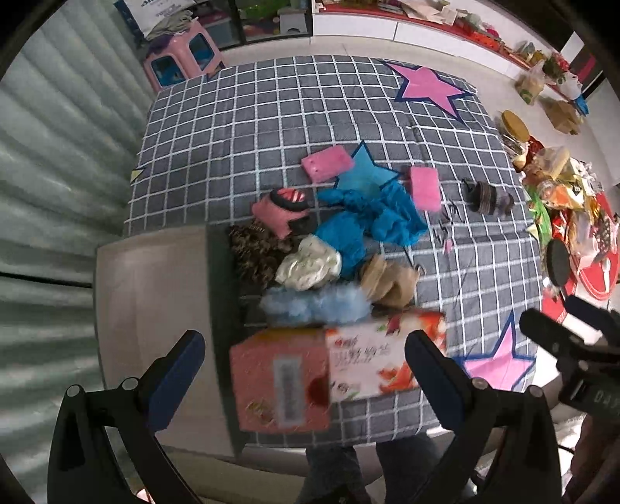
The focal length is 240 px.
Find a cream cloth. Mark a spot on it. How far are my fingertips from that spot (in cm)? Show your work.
Where the fingertips would meet: pixel (303, 326), depth ≈ 13.1 cm
Cream cloth: pixel (310, 266), depth ≈ 27.2 cm
Forward = object depth − fingertip depth = 27.2 − 13.1 = 14.1 cm
Right of the fingertips ≈ 0.8 cm
Down from the fingertips ≈ -3.3 cm
Total distance = √(forward² + right² + down²) = √(14.1² + 0.8² + (-3.3)²) = 14.5 cm
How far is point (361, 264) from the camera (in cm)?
30.8
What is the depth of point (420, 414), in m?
0.280
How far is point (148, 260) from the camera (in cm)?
24.3
